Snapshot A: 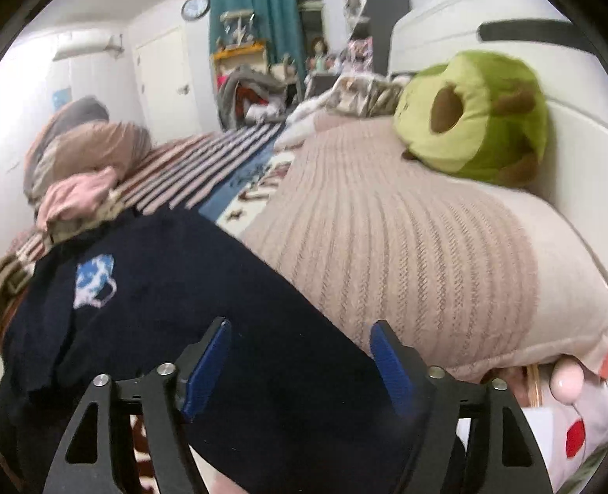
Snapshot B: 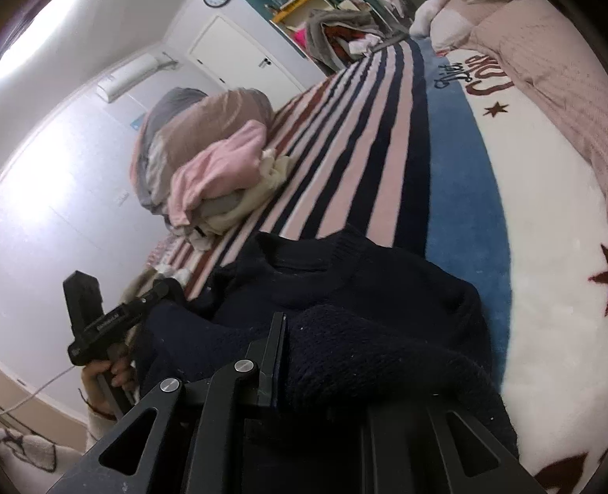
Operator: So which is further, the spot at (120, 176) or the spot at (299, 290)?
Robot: The spot at (120, 176) is the farther one.
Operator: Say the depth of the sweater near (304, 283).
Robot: 0.211 metres.
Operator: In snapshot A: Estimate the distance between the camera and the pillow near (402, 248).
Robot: Maybe 0.149 metres.
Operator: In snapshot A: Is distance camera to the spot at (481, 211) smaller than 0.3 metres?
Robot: yes
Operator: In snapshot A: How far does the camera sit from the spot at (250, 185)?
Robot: Roughly 0.524 metres.
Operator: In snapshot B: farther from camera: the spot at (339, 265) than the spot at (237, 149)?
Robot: no
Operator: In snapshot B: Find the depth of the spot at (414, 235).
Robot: Estimated at 0.188 metres.
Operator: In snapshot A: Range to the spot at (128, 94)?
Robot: Depth: 2.214 metres.
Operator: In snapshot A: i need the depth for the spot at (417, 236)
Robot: The depth is 0.152 metres.
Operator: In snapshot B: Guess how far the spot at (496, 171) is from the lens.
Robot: Depth: 0.157 metres.
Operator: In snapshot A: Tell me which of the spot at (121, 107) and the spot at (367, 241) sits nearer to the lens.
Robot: The nearer one is the spot at (367, 241).
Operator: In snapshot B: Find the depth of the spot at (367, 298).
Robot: The depth is 0.164 metres.
